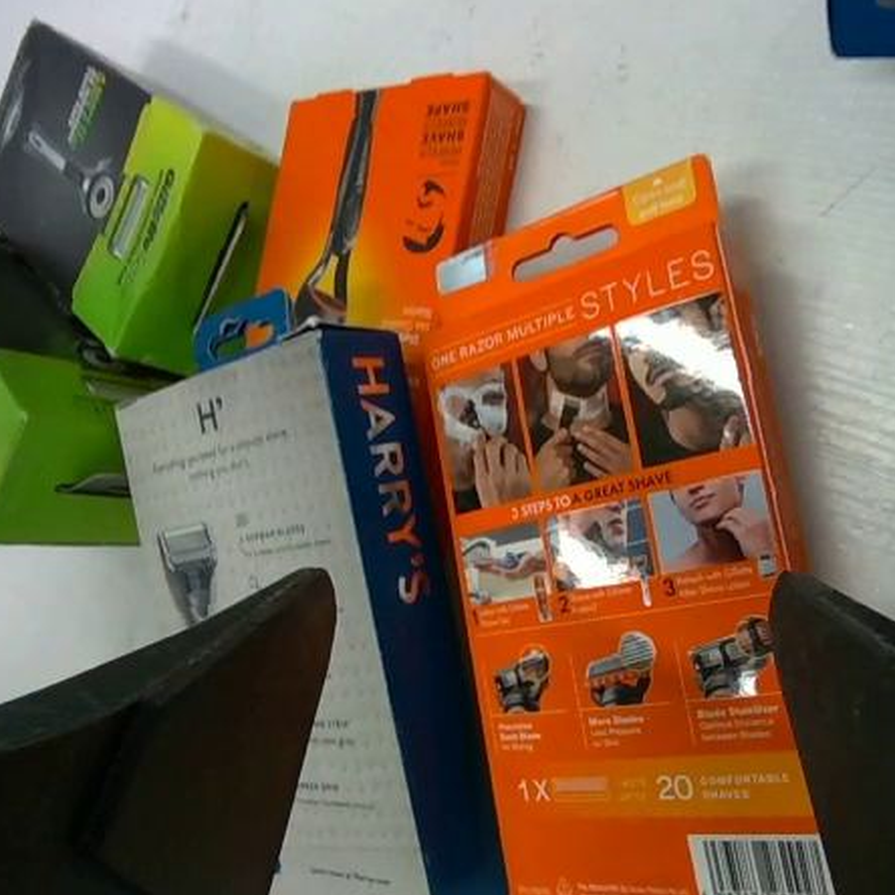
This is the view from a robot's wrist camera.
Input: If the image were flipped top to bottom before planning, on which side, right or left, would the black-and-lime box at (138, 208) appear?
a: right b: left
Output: b
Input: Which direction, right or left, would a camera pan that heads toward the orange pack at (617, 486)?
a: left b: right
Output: b
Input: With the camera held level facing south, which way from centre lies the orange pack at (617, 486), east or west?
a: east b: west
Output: b
